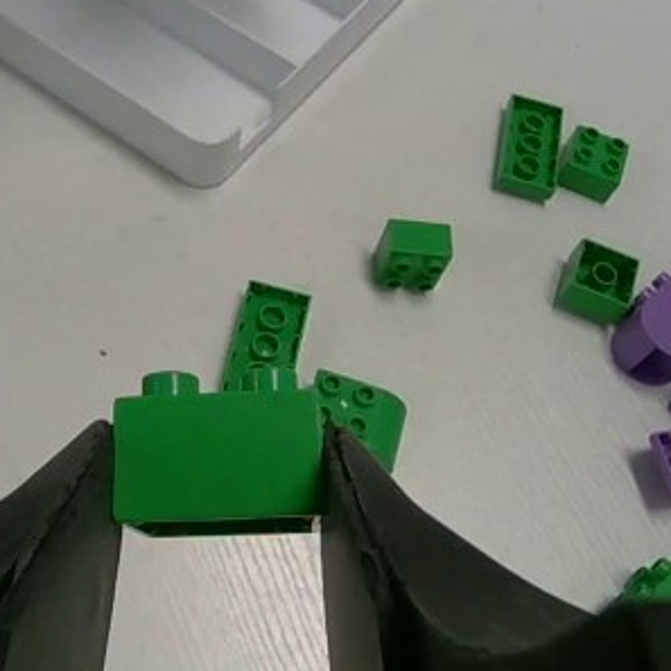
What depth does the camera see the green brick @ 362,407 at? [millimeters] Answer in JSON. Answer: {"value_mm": 401}
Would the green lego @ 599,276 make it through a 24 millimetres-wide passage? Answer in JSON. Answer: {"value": false}
